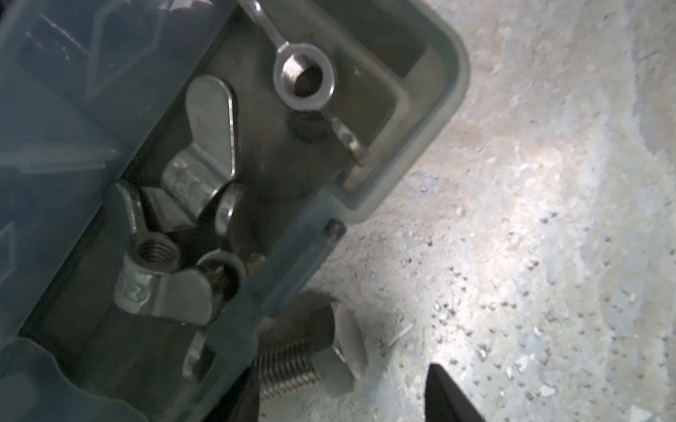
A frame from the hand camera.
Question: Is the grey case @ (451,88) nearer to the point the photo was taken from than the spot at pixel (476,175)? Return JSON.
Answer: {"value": true}

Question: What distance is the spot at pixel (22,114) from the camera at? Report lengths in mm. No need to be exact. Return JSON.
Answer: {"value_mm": 67}

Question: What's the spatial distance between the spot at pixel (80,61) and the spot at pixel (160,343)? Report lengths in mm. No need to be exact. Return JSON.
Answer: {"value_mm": 91}

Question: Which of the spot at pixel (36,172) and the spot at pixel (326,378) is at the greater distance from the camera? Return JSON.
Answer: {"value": "spot at pixel (326,378)"}

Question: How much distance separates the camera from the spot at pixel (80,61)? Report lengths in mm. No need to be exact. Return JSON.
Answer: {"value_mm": 70}

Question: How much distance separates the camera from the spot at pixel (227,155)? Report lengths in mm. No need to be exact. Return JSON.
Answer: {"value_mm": 94}

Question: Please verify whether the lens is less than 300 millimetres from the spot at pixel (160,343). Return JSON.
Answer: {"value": true}

